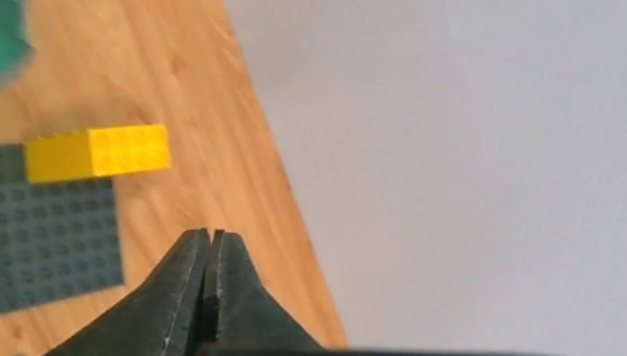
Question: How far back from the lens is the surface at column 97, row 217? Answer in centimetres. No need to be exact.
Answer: 55 cm or so.

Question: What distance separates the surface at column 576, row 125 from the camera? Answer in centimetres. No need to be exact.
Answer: Roughly 53 cm.

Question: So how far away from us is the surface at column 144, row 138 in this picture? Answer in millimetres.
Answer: Somewhere near 470 mm.

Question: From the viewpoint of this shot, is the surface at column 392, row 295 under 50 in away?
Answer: yes

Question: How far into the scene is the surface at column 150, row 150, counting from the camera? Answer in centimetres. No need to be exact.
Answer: It's roughly 47 cm from the lens.

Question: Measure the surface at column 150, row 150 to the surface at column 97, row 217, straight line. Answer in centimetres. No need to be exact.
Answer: Roughly 11 cm.

